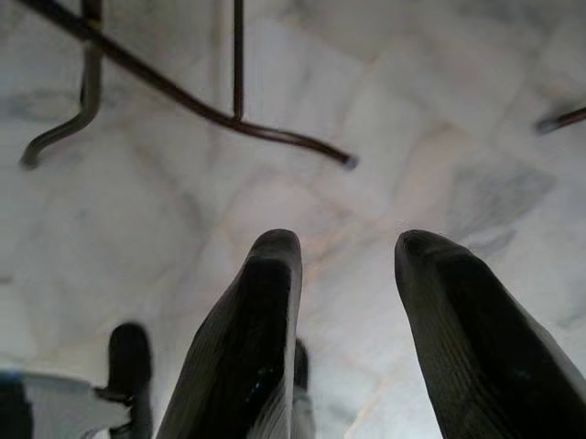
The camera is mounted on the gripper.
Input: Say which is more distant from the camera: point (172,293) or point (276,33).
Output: point (276,33)
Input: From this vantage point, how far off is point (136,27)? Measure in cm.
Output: 85.6 cm
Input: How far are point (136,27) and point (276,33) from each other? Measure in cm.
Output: 33.2 cm
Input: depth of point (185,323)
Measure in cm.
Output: 64.5 cm
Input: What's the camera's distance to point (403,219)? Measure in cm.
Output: 67.8 cm
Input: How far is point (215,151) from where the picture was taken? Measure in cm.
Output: 73.4 cm
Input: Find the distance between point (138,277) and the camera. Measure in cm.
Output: 66.9 cm
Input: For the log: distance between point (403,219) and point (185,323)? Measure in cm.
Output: 43.8 cm
